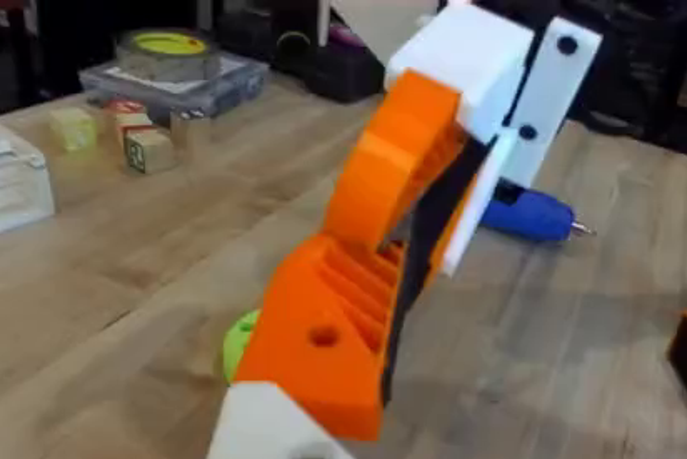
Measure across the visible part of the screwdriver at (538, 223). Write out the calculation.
True size: about 4.5 cm
Endpoints: (533, 241), (547, 195)
Apparent size = sqrt((547 - 533)^2 + (241 - 195)^2) = 48 px
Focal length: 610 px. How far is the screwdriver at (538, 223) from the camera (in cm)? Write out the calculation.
Depth = focal length * true size / apparent size = 610 * 4.5 / 48 = 57.2 cm
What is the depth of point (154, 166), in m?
0.570
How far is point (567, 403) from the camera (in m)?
0.416
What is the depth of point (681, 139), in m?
1.653
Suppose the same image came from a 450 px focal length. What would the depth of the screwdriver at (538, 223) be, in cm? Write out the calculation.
Depth = focal length * true size / apparent size = 450 * 4.5 / 48 = 42.2 cm
